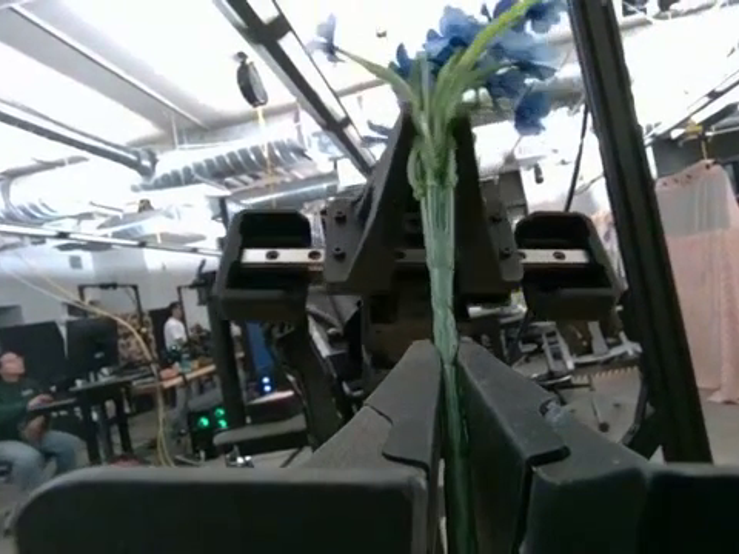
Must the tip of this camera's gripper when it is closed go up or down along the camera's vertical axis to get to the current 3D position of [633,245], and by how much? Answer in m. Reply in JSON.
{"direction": "up", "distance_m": 0.051}

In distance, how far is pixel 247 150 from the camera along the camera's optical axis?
4.42 m

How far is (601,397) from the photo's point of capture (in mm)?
3660

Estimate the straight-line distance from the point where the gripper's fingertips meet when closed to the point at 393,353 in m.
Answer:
0.14

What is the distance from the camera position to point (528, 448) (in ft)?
0.20

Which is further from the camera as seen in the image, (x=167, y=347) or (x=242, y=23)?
(x=167, y=347)

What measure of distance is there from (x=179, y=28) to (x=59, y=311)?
9.801 ft

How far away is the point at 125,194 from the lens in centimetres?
474.1

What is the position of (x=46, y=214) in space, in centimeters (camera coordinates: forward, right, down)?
(455.5, -282.2, -54.6)

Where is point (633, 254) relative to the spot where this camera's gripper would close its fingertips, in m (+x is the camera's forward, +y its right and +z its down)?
(0.364, 0.242, -0.042)

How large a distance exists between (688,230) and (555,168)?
1307 millimetres

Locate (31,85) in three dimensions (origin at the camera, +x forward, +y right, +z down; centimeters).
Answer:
(351.4, -227.3, -129.4)

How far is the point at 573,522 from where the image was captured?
0.157 feet

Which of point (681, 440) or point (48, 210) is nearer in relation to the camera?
point (681, 440)

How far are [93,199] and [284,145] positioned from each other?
1823 mm

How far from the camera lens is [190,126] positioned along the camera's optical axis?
4.41 meters

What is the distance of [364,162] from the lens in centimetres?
405.5

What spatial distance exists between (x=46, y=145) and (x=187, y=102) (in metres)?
1.20

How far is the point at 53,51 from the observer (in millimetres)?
3247

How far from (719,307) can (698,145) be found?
218.1cm

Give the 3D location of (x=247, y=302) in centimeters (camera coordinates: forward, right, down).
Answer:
(22.0, -5.2, 1.1)

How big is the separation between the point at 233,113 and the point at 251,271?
4491 millimetres

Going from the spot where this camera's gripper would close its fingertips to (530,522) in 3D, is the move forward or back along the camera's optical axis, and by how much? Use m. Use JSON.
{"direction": "back", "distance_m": 0.048}

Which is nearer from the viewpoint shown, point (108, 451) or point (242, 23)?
point (242, 23)

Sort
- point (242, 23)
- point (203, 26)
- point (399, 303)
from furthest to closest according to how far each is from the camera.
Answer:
1. point (203, 26)
2. point (242, 23)
3. point (399, 303)

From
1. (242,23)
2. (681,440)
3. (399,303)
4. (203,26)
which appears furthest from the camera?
(203,26)

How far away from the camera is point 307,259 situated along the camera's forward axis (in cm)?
23.9
